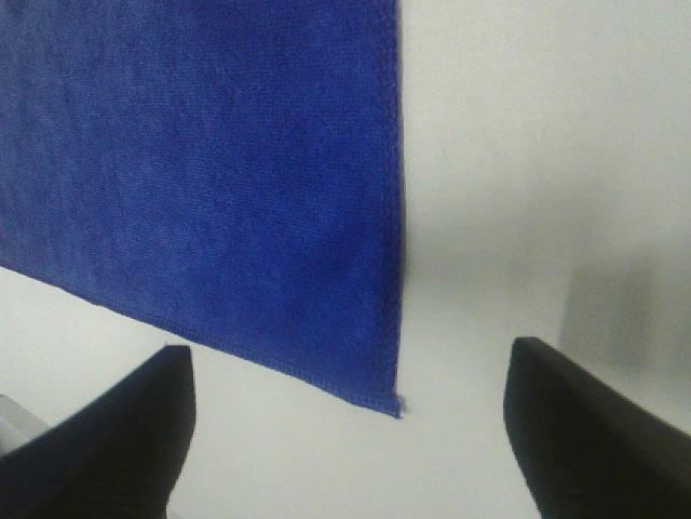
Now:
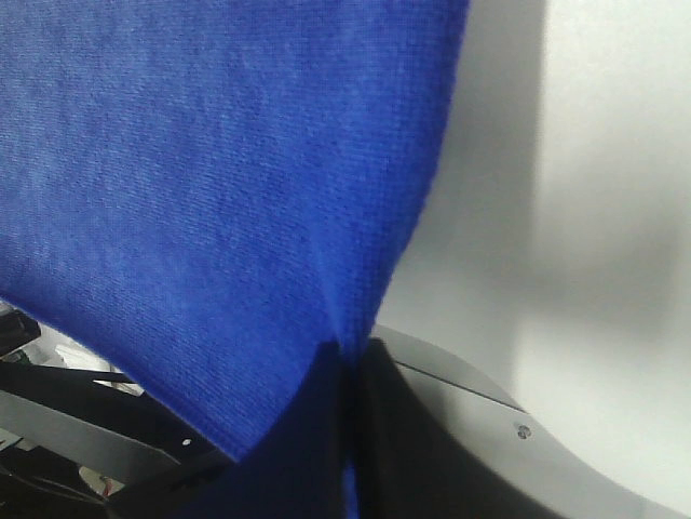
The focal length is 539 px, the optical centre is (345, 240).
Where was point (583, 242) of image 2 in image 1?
out of view
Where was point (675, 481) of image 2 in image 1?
out of view
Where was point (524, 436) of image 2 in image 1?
out of view
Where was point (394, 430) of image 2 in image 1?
on the gripper
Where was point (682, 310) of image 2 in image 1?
out of view
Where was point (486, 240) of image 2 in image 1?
out of view
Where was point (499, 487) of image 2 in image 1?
on the gripper
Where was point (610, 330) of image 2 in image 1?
out of view
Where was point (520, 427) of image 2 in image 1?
out of view
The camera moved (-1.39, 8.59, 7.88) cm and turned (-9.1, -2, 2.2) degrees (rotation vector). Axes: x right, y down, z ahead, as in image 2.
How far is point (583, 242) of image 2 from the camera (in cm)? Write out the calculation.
Same point in image 1: out of view, so can't triangulate
Depth ≈ 11.2 cm
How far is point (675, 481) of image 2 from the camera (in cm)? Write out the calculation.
Same point in image 1: out of view, so can't triangulate
Depth ≈ 12.4 cm
